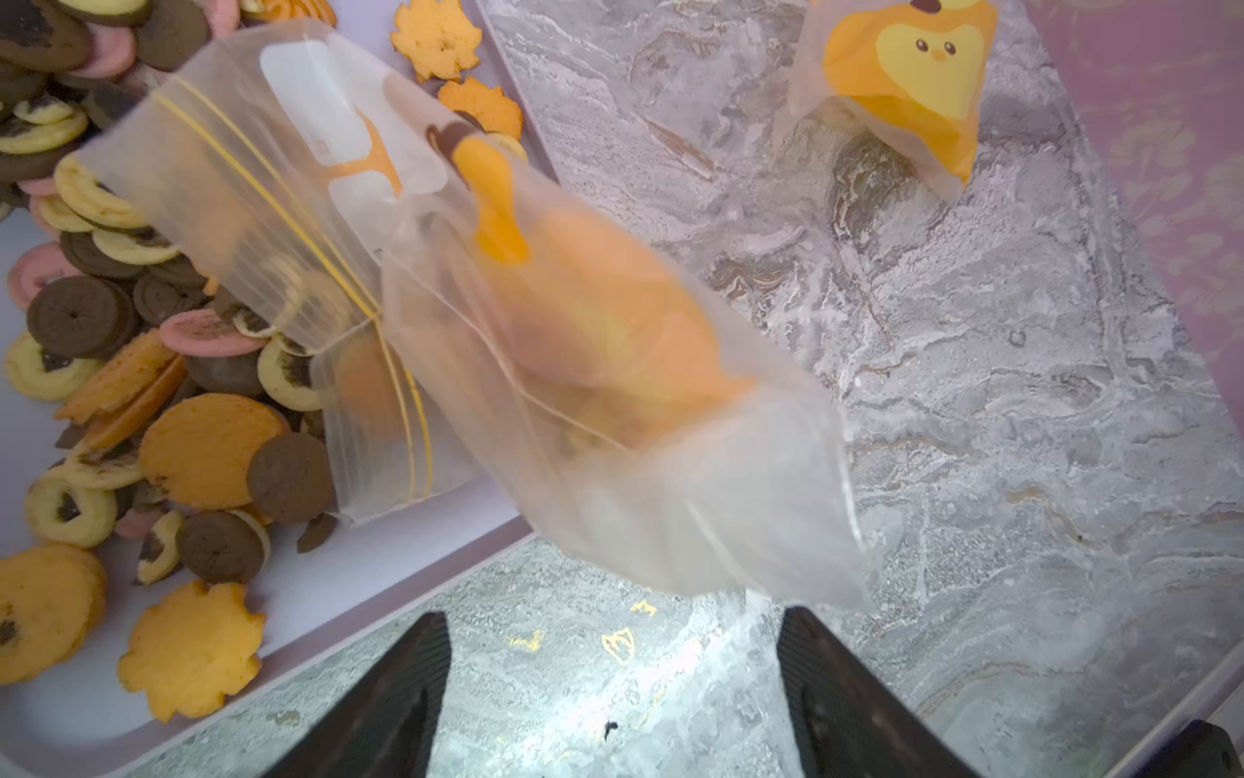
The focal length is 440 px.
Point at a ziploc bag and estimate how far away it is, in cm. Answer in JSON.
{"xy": [896, 58], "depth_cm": 23.1}
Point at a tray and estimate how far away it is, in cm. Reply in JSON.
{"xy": [399, 571], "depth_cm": 18.9}
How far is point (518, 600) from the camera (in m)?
0.199
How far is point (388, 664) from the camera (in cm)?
7.6
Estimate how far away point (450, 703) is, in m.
0.188
